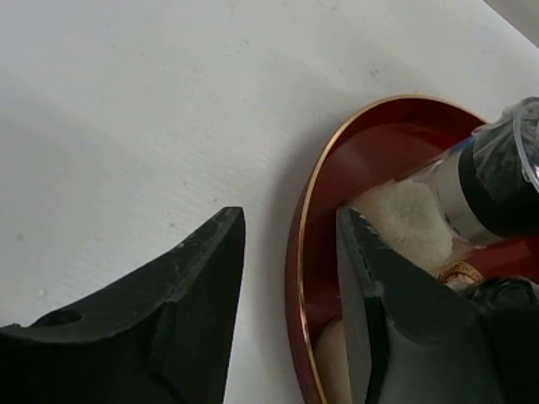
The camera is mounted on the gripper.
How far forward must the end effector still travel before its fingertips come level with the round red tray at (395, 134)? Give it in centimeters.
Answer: 17.9
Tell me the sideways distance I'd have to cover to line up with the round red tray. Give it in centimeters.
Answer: right: 7.0
